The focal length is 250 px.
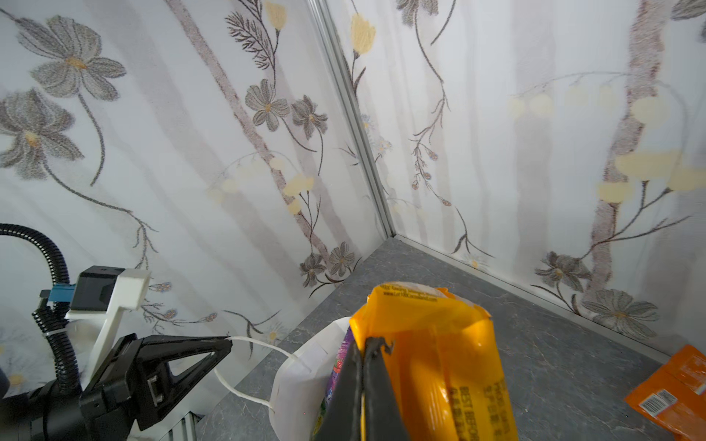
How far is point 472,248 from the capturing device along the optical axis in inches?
26.19

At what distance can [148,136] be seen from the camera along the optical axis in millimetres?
457

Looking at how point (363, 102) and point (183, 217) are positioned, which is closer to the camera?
point (183, 217)

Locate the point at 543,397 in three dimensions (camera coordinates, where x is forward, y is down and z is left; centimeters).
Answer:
(43.4, 30.0, -32.1)

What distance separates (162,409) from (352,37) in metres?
0.667

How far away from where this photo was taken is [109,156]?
1.419 feet

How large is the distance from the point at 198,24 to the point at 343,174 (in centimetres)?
43.4

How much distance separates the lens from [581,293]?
19.84 inches

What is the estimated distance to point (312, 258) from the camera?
73.2 cm

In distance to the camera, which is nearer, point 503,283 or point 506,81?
point 506,81

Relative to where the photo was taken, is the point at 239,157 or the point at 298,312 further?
the point at 298,312

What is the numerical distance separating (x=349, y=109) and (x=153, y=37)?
0.413 meters

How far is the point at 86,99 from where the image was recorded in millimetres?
402

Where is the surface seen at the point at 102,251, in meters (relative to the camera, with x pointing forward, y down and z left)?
(0.456, 0.065, 0.472)

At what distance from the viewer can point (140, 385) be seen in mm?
226

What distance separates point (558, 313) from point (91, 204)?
3.049 feet

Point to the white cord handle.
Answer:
(249, 339)

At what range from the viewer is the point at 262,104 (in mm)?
560
